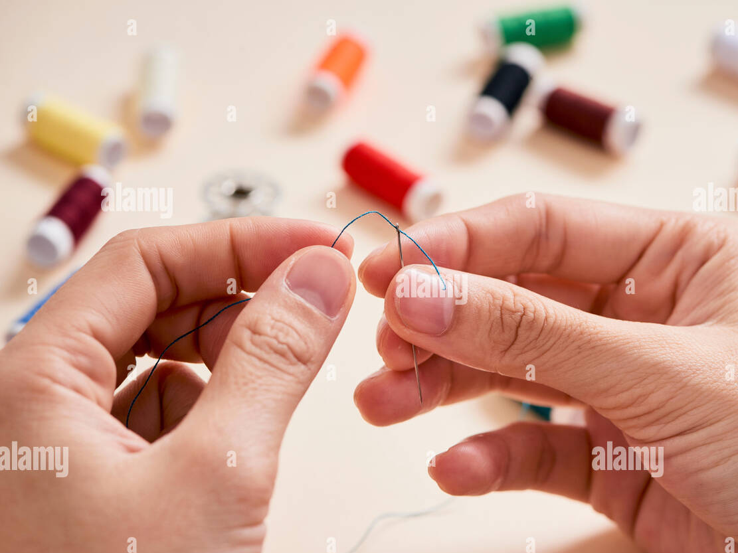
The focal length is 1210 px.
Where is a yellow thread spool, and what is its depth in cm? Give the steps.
Location: (74, 132)
Edge pixels: (26, 111), (124, 155)
Size in the image = sqrt((124 - 26)**2 + (155 - 111)**2) = 107 px
Real size ~ 3.2 cm
Depth = focal length * real size / size in the image = 1210 * 3.2 / 107 = 36.2 cm
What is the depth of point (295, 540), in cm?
28.8
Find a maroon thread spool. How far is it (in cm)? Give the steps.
Location: (588, 118)
Edge pixels: (537, 94), (635, 140)
Size in the image = sqrt((635 - 537)**2 + (140 - 94)**2) = 108 px
Real size ~ 3.4 cm
Depth = focal length * real size / size in the image = 1210 * 3.4 / 108 = 38.1 cm
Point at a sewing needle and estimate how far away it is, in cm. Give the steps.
Location: (413, 347)
Edge pixels: (397, 223), (422, 402)
Size in the image = sqrt((422 - 397)**2 + (402 - 223)**2) = 181 px
Real size ~ 4.2 cm
Depth = focal length * real size / size in the image = 1210 * 4.2 / 181 = 28.1 cm
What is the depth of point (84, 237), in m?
0.342
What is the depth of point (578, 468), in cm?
29.5
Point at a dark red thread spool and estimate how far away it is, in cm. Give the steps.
Location: (68, 218)
Edge pixels: (35, 264), (103, 168)
Size in the image = sqrt((103 - 35)**2 + (264 - 168)**2) = 118 px
Real size ~ 3.3 cm
Depth = focal length * real size / size in the image = 1210 * 3.3 / 118 = 33.8 cm
